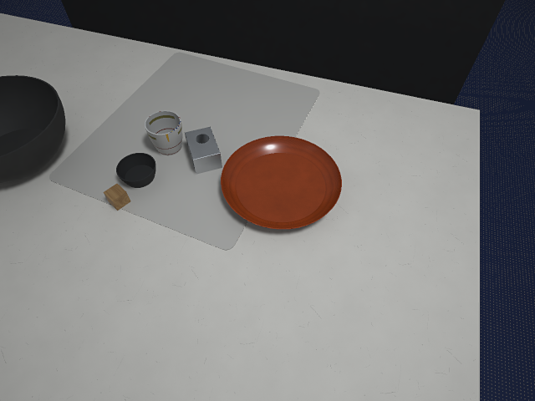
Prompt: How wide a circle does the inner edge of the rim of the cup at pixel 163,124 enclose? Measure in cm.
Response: 5.1 centimeters

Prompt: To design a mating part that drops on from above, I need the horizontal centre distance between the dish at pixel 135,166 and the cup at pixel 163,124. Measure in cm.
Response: 7.4 centimeters

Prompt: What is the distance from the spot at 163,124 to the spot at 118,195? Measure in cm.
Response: 14.6 centimeters

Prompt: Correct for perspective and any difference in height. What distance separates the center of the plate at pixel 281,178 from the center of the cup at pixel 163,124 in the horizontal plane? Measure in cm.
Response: 19.9 centimeters

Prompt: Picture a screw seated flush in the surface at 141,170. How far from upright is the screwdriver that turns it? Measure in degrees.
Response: 0 deg

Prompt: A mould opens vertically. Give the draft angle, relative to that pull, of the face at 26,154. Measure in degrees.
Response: 7 deg

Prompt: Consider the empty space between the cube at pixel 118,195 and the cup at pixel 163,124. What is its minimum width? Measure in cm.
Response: 8.6 centimeters

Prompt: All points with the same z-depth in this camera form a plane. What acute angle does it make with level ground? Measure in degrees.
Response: 37 deg

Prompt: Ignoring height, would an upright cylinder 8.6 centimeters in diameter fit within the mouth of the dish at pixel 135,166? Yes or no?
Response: no

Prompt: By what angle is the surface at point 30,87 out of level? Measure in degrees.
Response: 81 deg

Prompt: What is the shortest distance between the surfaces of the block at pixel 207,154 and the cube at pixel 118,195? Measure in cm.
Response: 10.4 centimeters

